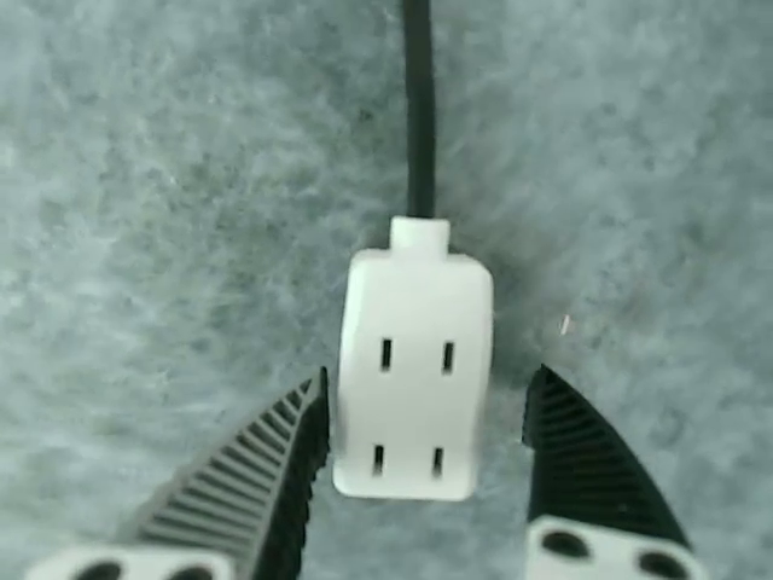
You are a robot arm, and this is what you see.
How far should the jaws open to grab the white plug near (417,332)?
Around 3.0 cm across.
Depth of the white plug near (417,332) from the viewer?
Close to 10.8 cm.
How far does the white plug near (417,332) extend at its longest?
close to 5.7 cm
